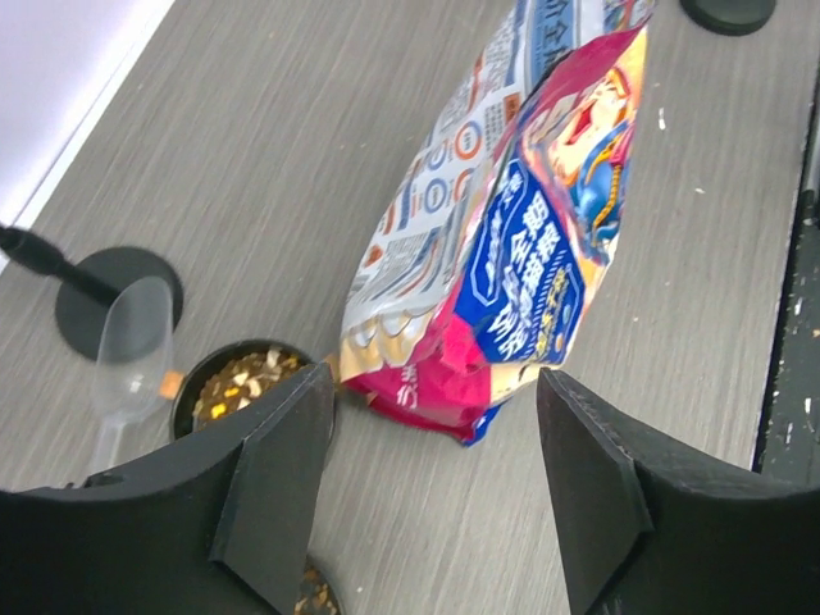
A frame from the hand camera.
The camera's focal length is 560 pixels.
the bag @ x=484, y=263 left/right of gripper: Right.
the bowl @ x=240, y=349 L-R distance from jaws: 161 mm to the left.
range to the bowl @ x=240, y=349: 453 mm.
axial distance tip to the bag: 95 mm.
